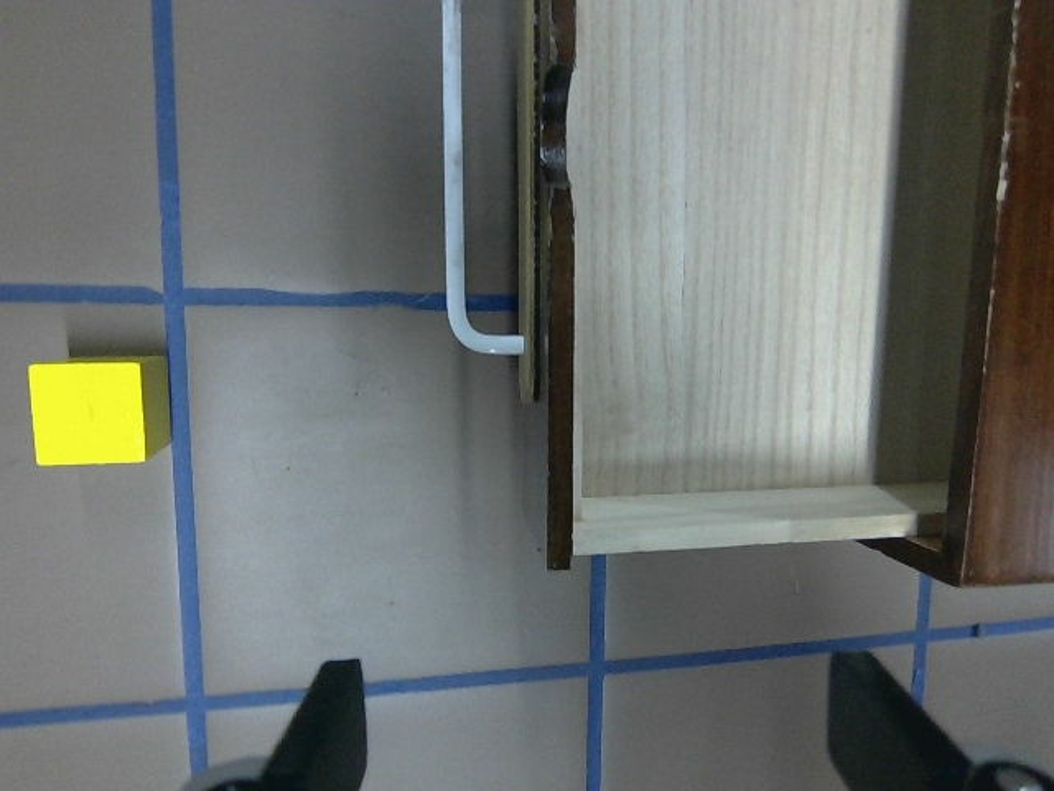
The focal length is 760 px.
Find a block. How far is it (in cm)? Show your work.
Pixel: (101, 407)
Edge pixels: (98, 357), (101, 463)
Size in pixels = sqrt((101 - 98)**2 + (463 - 357)**2) = 106 px
Actual size ~ 5.3 cm
Depth = focal length * actual size / size in pixels = 760 * 5.3 / 106 = 38.0 cm
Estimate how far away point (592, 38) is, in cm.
32.0
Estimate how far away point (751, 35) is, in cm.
33.6
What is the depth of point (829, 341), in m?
0.359
